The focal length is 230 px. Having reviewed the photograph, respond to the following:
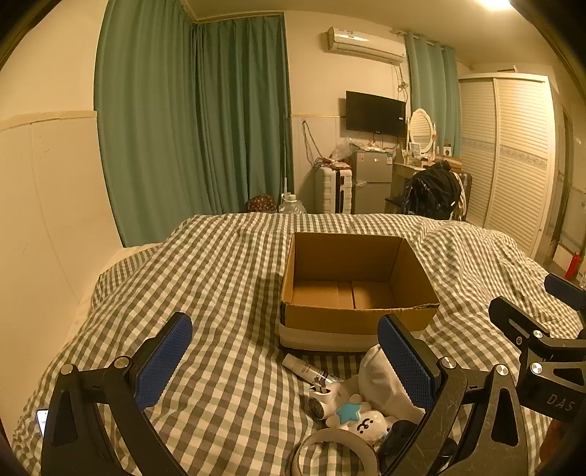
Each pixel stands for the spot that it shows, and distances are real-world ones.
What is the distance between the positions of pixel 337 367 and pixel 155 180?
4.271 ft

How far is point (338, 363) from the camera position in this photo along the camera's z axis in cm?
29.9

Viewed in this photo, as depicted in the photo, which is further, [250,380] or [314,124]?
[314,124]

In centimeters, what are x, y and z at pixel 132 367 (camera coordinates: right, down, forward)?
(-5.6, 4.2, 6.0)

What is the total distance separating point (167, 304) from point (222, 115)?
7.464 feet

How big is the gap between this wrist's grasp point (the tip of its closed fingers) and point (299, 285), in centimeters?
31.7

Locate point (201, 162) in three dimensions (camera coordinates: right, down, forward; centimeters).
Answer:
(-85.1, -90.6, 207.9)

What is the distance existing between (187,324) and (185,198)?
1.65 meters

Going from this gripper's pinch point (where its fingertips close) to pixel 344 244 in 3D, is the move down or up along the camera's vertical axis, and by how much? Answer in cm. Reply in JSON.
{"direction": "up", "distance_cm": 4.6}

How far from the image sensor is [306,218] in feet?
2.22

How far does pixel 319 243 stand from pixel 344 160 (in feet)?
6.12

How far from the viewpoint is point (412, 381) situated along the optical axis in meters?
0.07

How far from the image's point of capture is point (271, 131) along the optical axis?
211.4 cm

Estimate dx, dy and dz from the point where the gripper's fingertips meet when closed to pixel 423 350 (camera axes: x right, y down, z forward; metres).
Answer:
(0.056, 0.006, -0.059)

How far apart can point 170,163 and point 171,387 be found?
147.9 cm

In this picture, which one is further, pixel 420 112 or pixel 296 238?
pixel 420 112

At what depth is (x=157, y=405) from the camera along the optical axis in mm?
155

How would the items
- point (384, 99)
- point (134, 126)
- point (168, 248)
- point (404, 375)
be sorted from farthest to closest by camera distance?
point (384, 99)
point (134, 126)
point (168, 248)
point (404, 375)

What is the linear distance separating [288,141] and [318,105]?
508mm

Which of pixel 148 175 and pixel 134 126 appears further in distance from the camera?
pixel 148 175

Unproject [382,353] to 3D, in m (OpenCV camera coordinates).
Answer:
(0.103, 0.107, 0.203)

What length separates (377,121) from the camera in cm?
196.5

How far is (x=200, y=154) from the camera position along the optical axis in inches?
79.78

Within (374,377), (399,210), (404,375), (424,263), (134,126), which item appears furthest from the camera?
(399,210)

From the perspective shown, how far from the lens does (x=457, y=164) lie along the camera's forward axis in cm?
174.4

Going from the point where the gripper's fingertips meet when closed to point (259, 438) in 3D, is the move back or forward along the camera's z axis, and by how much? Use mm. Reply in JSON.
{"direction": "forward", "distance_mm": 21}

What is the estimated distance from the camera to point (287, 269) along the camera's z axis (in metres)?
0.32
